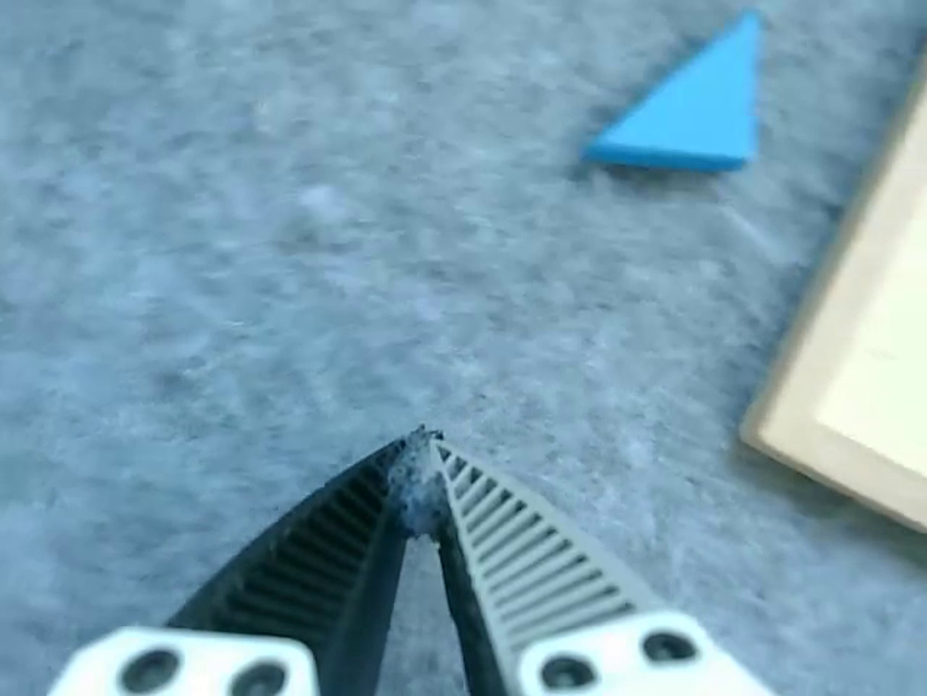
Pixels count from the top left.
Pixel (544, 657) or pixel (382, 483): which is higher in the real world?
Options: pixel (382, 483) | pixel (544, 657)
pixel (544, 657)
